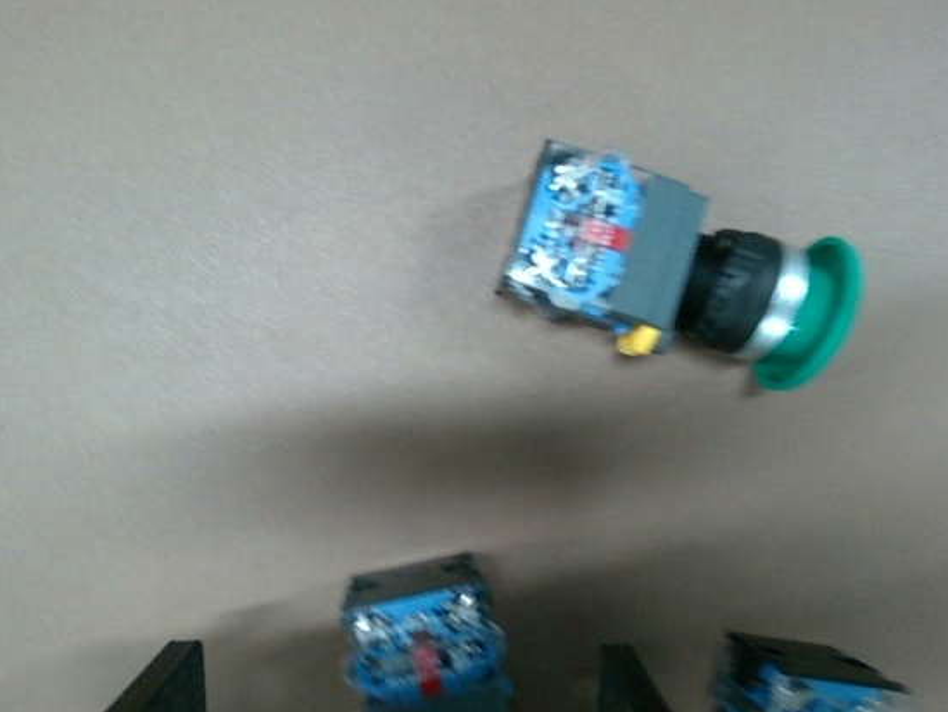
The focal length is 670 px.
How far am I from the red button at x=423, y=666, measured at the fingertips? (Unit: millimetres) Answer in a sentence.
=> The distance from the fingertips to the red button at x=423, y=666 is 13mm.
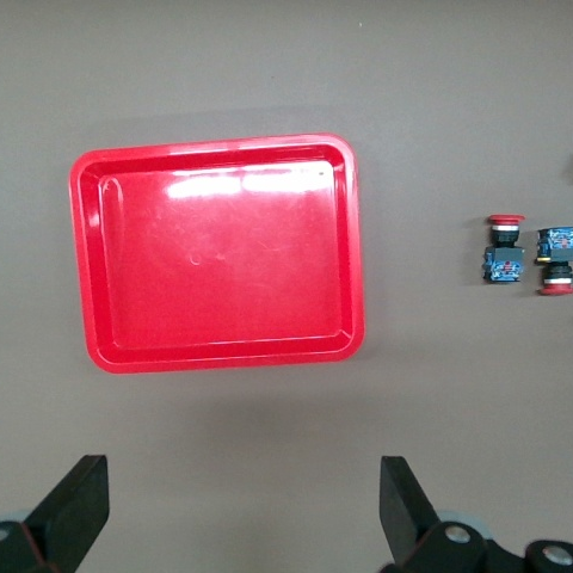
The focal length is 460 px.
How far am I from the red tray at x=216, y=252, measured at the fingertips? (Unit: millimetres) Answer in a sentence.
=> The distance from the fingertips to the red tray is 421mm.
